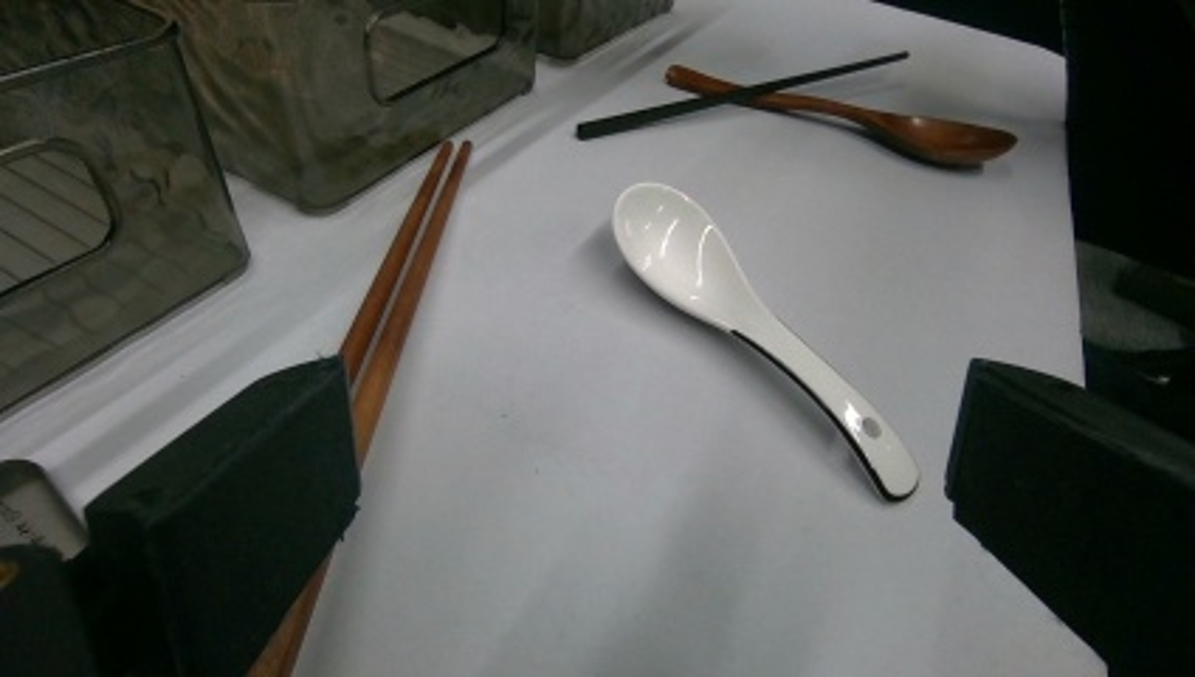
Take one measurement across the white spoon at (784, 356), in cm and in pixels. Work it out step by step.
Physical size ≈ 13.3 cm
Endpoints: (622, 194), (915, 487)
Apparent size = sqrt((915 - 622)^2 + (487 - 194)^2) = 414 px
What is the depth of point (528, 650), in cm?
13.6
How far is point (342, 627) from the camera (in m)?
0.134
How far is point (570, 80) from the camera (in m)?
0.329
